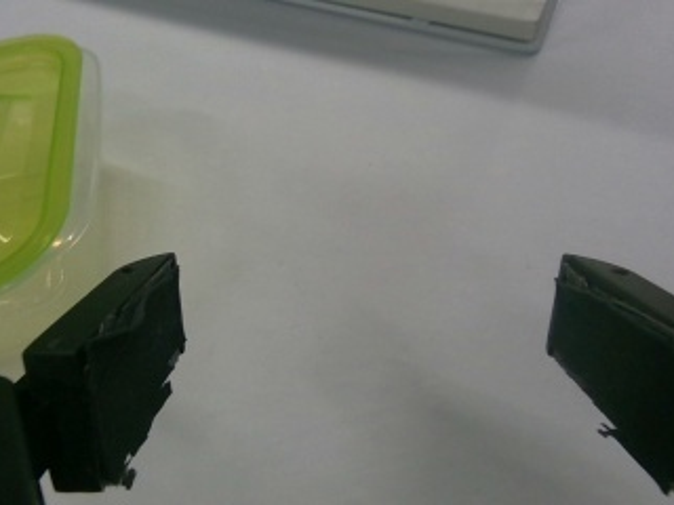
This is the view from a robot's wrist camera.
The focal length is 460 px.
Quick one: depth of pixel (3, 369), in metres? 0.147 metres or so.
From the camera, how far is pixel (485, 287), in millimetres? Somewhere near 156 millimetres.
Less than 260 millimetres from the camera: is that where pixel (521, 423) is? yes
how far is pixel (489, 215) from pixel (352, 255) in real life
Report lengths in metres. Best guess: 0.054 metres.
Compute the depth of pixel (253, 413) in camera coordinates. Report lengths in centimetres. Approximately 13.6 centimetres.
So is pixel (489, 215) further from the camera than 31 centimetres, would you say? no
